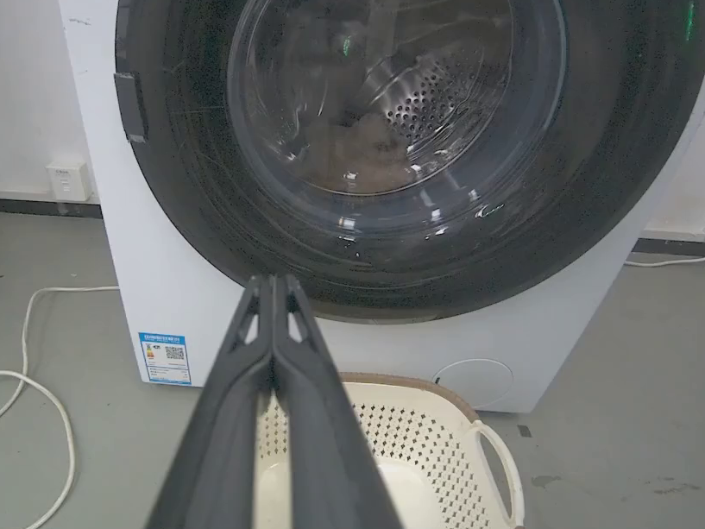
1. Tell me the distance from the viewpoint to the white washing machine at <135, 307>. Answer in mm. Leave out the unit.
538
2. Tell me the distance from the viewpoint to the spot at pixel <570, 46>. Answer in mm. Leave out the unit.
379
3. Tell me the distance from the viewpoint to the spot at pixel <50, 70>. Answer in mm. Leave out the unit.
850
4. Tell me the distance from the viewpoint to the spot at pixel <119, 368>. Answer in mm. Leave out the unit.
678
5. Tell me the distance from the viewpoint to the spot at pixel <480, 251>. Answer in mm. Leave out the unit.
470
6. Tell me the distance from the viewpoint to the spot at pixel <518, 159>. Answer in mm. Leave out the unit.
458
